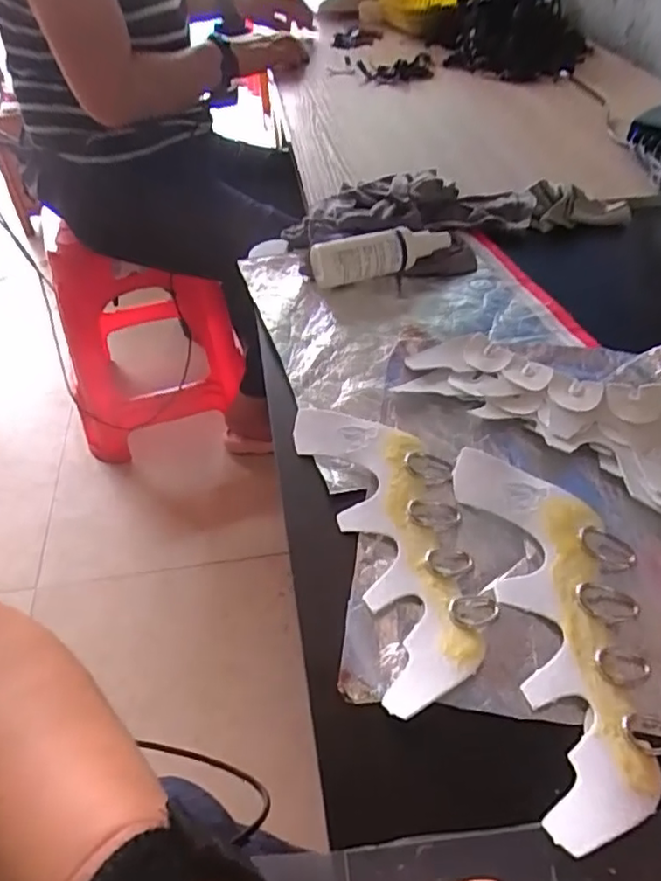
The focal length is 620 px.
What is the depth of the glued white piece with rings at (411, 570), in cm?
36.2
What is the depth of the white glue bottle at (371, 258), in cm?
56.3
